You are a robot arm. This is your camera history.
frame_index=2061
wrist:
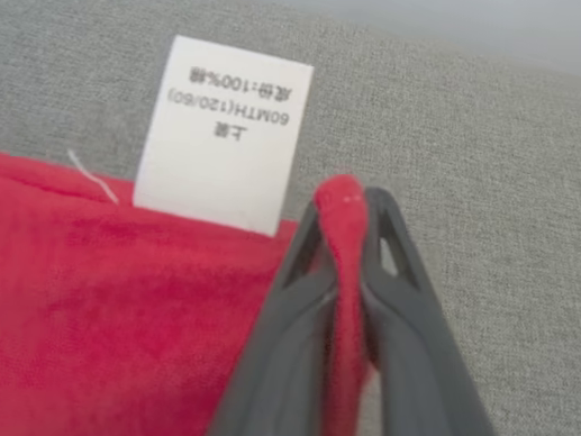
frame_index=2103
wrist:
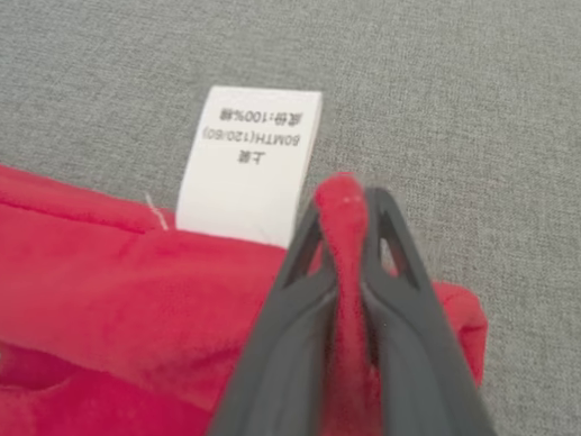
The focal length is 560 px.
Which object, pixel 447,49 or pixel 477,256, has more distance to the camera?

pixel 447,49

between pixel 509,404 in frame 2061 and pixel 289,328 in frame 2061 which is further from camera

pixel 509,404 in frame 2061

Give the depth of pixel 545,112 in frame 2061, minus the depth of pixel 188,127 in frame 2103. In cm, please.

5.2

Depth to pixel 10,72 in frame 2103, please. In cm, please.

21.4

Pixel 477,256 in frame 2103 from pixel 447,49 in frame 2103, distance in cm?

10.2

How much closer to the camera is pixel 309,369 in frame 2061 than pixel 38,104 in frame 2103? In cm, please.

13.5

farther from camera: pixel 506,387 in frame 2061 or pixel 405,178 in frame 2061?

pixel 405,178 in frame 2061

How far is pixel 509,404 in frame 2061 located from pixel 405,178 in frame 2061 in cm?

8.7

